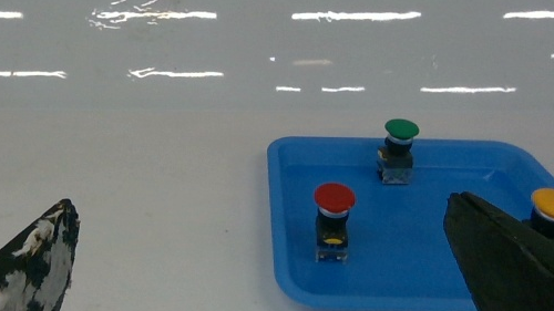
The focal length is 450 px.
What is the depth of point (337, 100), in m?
0.732
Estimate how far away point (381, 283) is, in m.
0.417
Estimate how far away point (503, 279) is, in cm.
8.5
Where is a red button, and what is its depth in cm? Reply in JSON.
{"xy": [334, 199], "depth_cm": 41.1}
